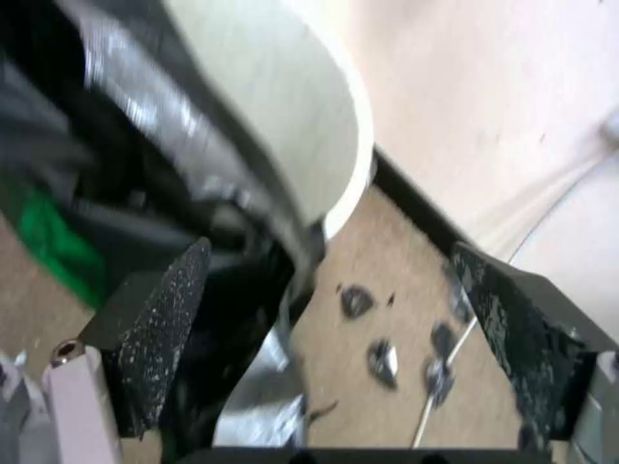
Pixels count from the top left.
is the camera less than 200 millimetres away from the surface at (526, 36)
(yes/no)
no
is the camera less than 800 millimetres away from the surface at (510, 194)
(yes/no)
yes
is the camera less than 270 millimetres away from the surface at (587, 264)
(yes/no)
no
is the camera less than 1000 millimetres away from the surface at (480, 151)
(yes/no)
yes
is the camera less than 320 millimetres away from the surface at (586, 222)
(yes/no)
no
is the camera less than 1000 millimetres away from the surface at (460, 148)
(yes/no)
yes
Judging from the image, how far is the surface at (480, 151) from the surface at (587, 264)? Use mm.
240
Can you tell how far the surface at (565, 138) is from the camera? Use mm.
458
